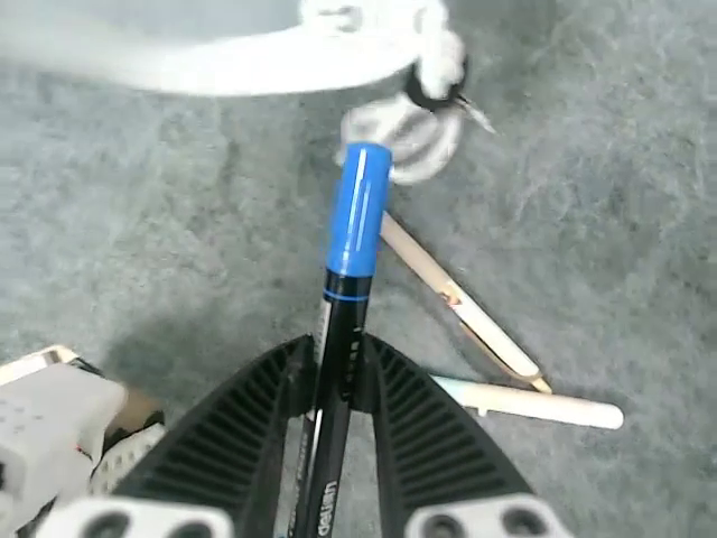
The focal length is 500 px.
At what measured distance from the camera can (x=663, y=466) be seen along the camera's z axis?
0.862 feet

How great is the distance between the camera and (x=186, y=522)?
2.86 inches

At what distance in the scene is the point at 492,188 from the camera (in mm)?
254

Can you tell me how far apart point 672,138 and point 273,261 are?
0.679 feet

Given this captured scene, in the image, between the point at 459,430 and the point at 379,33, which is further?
the point at 379,33

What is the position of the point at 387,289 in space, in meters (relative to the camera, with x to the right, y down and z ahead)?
(0.010, 0.011, 0.264)

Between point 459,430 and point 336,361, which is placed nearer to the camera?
point 459,430

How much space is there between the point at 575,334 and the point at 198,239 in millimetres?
202

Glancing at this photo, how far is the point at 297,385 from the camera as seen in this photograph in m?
0.116

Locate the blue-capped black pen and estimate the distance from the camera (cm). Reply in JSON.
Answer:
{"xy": [355, 213], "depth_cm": 12.3}

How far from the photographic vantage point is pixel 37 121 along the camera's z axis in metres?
0.271

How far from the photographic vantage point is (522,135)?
250 mm

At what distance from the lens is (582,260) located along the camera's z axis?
25.5cm

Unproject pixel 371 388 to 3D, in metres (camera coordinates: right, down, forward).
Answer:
(0.001, 0.028, 0.119)

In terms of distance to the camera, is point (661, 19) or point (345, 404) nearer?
point (345, 404)

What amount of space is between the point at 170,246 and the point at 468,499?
231mm

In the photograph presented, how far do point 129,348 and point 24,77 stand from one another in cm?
15.6

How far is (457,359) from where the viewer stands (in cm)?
26.5
